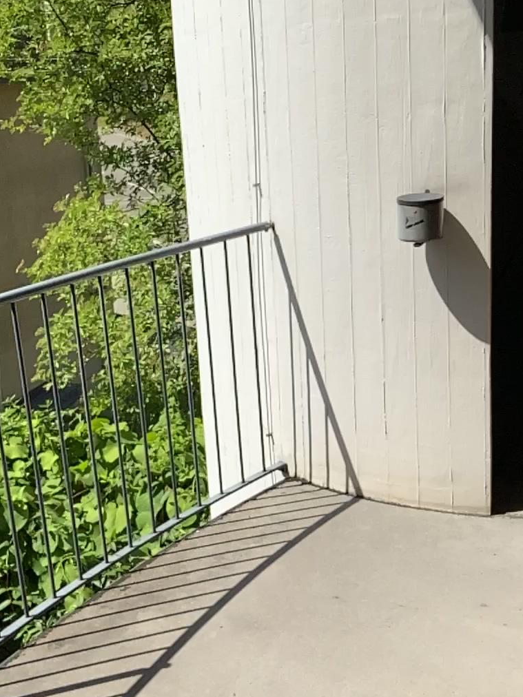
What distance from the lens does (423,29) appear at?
3.59 metres

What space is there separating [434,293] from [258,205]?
0.82 meters

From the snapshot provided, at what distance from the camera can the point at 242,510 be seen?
4.07 metres

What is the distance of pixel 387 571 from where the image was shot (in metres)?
3.54

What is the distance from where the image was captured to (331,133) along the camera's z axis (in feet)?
12.7

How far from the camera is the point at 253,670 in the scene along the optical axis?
3004mm

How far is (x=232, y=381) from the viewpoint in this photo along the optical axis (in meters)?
4.33

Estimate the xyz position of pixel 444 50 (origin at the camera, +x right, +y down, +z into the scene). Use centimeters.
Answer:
(59, -97, 358)

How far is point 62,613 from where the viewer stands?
131 inches

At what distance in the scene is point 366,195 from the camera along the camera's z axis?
12.6 feet

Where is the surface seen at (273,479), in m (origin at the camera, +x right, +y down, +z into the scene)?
(0.05, 0.52, 4.34)

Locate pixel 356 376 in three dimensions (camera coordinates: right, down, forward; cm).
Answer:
(35, 10, 403)

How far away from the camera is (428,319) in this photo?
383 centimetres
